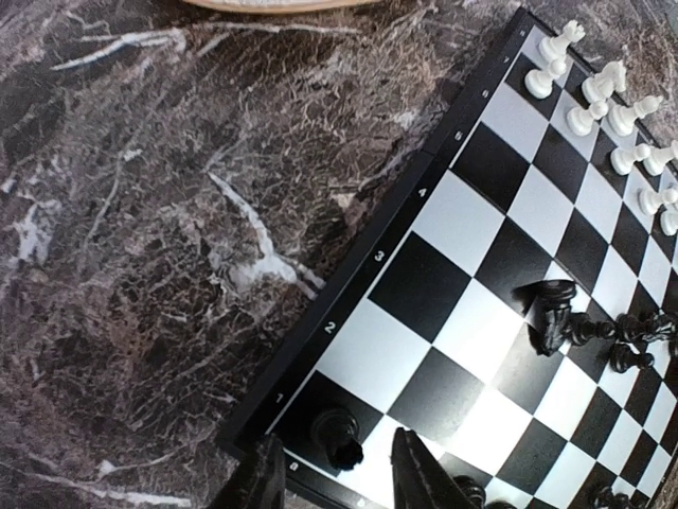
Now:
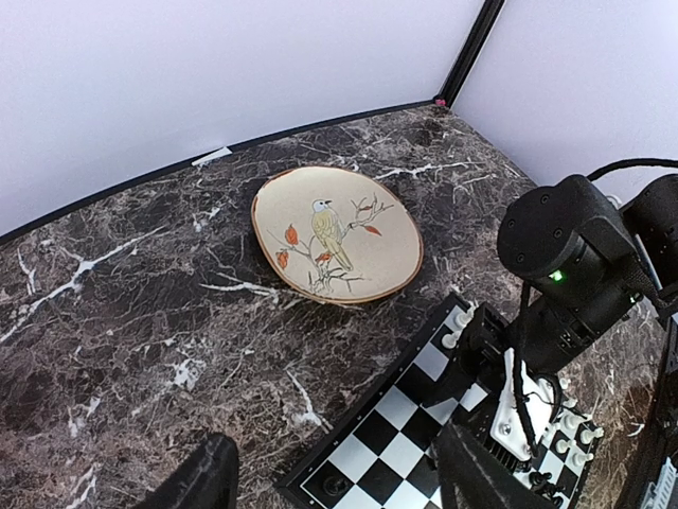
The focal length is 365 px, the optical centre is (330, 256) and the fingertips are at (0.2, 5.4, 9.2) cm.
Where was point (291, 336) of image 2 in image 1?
[214, 101]
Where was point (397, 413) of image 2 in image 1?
[464, 233]
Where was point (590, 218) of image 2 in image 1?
out of view
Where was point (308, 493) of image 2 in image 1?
[284, 449]
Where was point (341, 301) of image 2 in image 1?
[306, 7]
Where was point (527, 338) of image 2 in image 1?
out of view
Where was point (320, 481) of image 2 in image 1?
[305, 423]
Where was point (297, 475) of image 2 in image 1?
[255, 407]
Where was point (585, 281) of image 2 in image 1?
out of view
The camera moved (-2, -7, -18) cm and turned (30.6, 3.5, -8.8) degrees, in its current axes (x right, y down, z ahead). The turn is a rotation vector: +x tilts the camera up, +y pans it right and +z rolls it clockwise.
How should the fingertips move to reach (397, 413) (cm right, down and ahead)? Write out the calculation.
Match in image 1: (464, 233)
Lens distortion: too large to triangulate
Depth ≈ 30.6 cm
Right of the camera ≈ 6.1 cm
Down from the camera ≈ 14.2 cm
From the fingertips = (right, down, depth) − fingertips = (6.1, 14.2, 30.6) − (0.2, 5.4, 9.2) = (5.9, 8.8, 21.4) cm
If I closed now, would that point be between the fingertips? no
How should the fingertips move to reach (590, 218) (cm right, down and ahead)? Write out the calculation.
Match in image 1: out of view, so can't triangulate
Depth ≈ 15.3 cm
Right of the camera ≈ 13.3 cm
Down from the camera ≈ -1.9 cm
From the fingertips = (right, down, depth) − fingertips = (13.3, -1.9, 15.3) − (0.2, 5.4, 9.2) = (13.1, -7.3, 6.1) cm
If I closed now, would that point be between the fingertips? no
